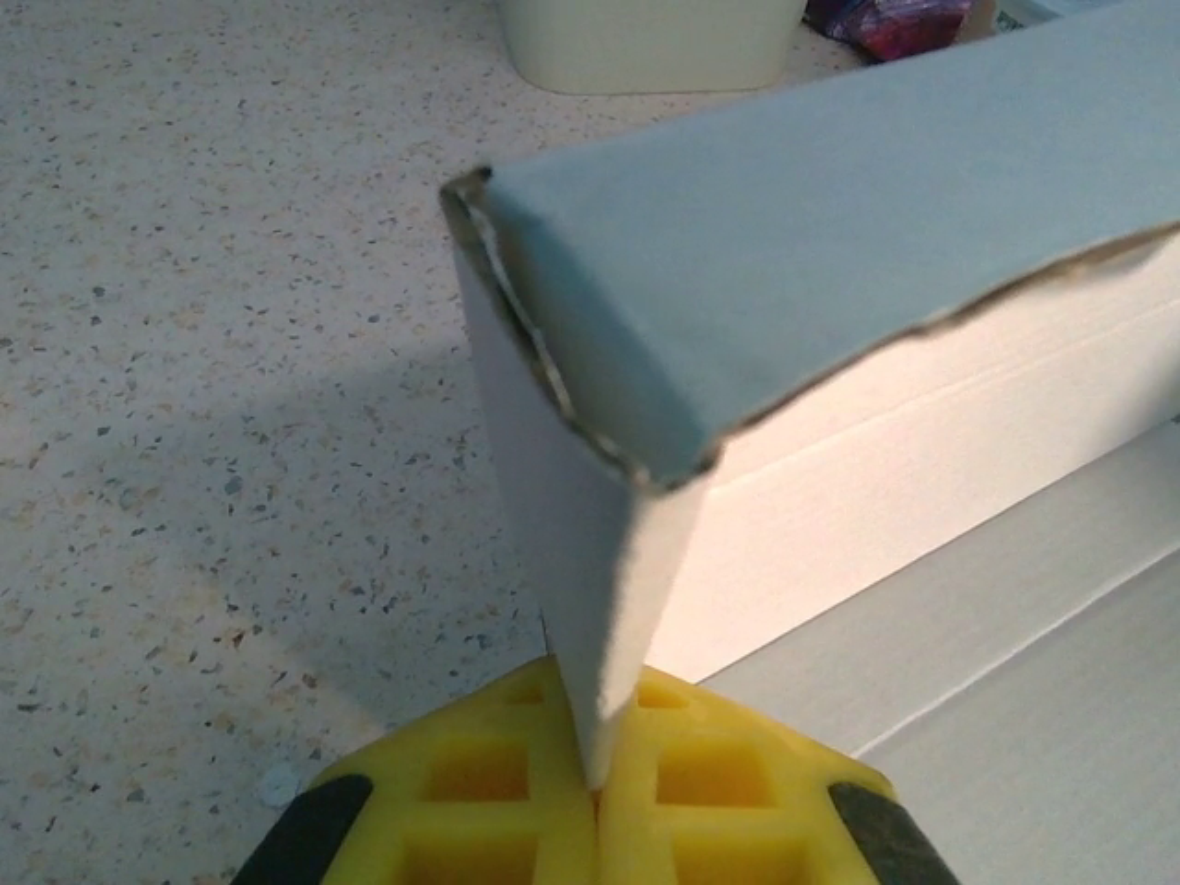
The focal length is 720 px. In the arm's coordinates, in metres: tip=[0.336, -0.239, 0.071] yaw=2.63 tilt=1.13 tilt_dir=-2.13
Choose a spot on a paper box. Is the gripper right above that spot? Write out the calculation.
Paper box: pixel (830, 242)
Going straight down, the gripper lands at: (599, 705)
Gap right in the image ≈ 0.013 m
Gap up in the image ≈ 0.020 m
Image right, in the arm's axes = (cos(yaw), sin(yaw)) = (cos(2.63), sin(2.63)) = (-0.872, 0.490)
Image up, in the arm's axes = (-sin(yaw), cos(yaw)) = (-0.490, -0.872)
Move = gap right × image right + gap up × image up = 0.013 × (-0.872, 0.490) + 0.020 × (-0.490, -0.872) = (-0.021, -0.011) m
New position = tip + move = (0.336, -0.239) + (-0.021, -0.011) = (0.315, -0.250) m
Length of the move = √((-0.021)² + (-0.011)²) = 0.024 m
Lined up (within 0.02 m)? 0.024 ≥ 0.02, so no
